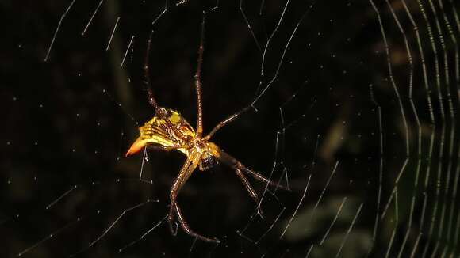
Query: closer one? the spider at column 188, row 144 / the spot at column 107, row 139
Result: The spider at column 188, row 144
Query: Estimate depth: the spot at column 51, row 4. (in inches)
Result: 4.6 inches
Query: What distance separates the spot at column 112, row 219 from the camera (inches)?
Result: 4.8 inches
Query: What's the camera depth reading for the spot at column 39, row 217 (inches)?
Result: 4.8 inches
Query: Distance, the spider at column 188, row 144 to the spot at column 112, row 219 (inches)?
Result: 1.3 inches
